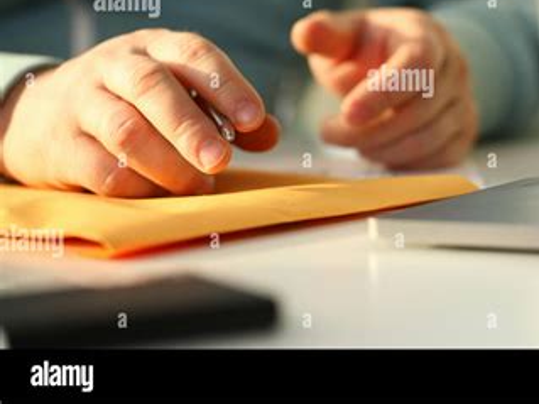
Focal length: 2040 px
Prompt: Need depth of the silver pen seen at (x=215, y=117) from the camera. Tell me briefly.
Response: Maybe 84.7 cm.

